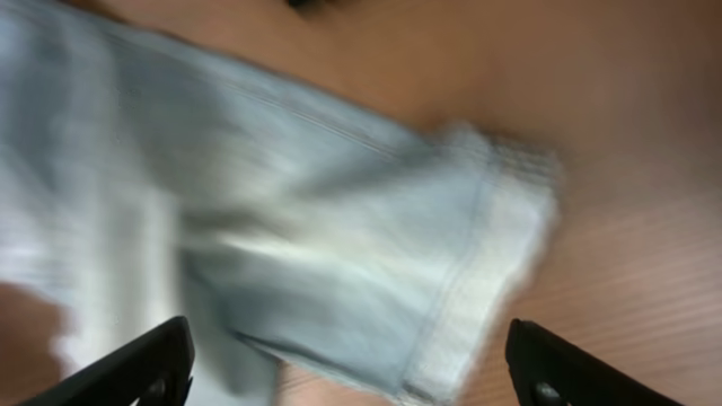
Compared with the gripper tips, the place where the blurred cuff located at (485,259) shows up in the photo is higher.
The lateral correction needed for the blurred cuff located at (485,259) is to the right.
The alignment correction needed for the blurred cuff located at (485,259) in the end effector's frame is 8.0 centimetres to the right and 5.9 centimetres down.
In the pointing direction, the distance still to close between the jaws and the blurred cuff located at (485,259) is 12.4 centimetres.
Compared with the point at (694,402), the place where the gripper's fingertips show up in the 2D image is higher.
